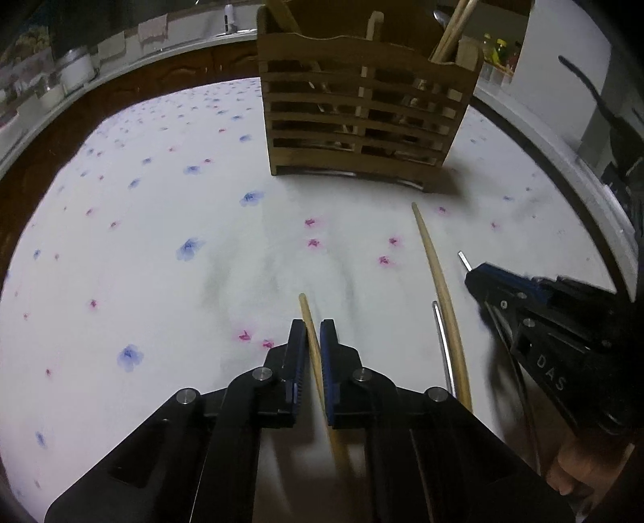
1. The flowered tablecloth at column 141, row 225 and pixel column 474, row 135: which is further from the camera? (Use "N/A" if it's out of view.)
Pixel column 474, row 135.
